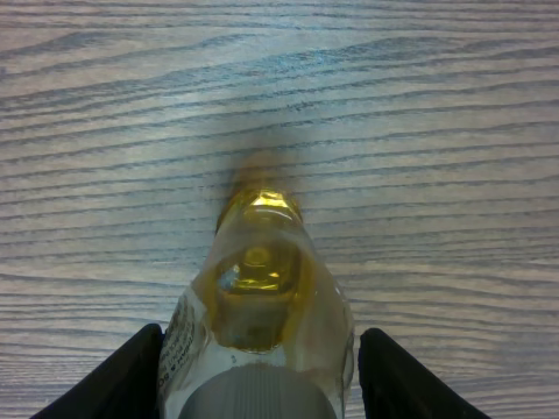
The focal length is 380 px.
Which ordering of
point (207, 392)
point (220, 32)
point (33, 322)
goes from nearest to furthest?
point (207, 392) < point (220, 32) < point (33, 322)

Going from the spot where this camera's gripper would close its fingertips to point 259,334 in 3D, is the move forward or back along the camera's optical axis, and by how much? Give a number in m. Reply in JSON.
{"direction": "back", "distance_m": 0.022}

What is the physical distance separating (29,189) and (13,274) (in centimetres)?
4.9

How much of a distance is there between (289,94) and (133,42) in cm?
8.2

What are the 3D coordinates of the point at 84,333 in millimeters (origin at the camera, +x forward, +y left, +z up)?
(210, 110, -70)

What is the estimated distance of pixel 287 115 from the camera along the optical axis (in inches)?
7.68

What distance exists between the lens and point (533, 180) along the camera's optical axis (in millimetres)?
208

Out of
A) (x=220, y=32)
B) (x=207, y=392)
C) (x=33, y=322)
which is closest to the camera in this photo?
(x=207, y=392)

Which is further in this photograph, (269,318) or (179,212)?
(179,212)

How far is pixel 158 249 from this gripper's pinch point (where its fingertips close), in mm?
127

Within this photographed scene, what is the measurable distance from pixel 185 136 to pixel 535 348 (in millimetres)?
236

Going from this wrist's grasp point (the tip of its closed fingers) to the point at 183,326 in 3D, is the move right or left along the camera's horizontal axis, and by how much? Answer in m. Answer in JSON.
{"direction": "left", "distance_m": 0.019}

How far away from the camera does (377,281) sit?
0.700 ft

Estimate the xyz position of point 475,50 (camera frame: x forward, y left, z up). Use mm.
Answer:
(194, -101, 82)

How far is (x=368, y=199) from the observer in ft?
0.672

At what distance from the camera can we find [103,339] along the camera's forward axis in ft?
0.694

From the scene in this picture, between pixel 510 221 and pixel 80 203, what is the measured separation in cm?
23.5

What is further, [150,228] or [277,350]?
[150,228]

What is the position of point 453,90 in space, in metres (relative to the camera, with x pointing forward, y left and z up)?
(0.197, -0.091, 0.062)

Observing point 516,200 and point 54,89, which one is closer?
point 54,89

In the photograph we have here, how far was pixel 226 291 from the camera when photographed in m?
0.083

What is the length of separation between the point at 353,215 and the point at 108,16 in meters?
0.160

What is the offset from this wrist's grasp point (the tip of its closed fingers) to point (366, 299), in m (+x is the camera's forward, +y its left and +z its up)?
(0.120, -0.051, -0.017)

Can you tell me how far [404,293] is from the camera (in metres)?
0.216

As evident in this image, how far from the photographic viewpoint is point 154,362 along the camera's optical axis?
8.5cm

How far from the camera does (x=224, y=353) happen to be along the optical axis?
69 mm

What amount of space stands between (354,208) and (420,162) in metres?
0.043
